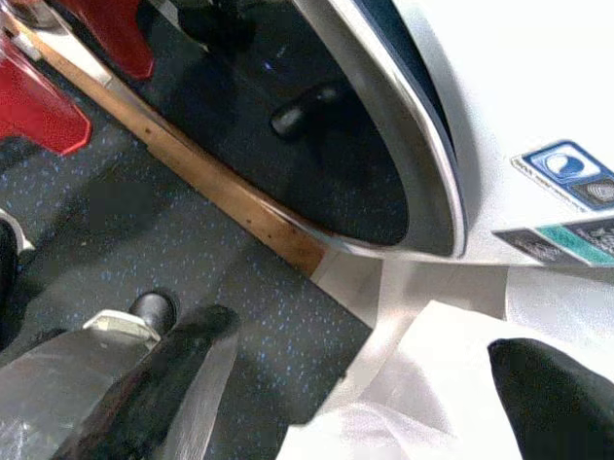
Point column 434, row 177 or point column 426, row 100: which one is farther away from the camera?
point column 434, row 177
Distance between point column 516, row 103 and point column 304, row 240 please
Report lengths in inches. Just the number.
20.9
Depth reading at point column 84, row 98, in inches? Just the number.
22.6
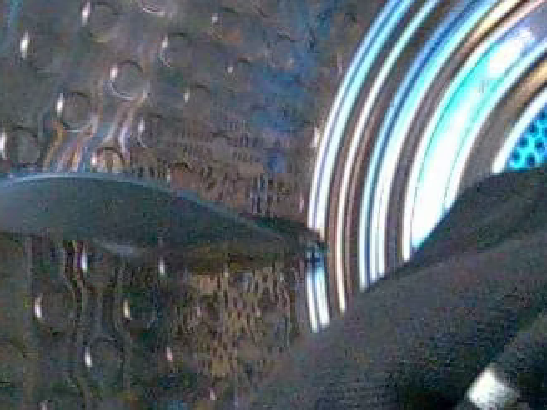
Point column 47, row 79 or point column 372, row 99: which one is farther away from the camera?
point column 372, row 99
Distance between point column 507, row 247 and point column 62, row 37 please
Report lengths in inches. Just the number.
13.1
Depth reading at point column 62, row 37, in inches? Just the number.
14.4
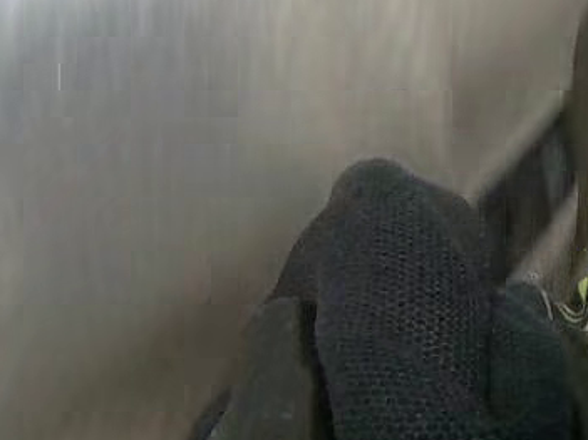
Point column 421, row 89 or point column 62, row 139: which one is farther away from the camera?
point column 421, row 89
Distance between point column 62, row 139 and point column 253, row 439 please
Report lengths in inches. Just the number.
3.5
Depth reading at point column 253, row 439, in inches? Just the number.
2.5
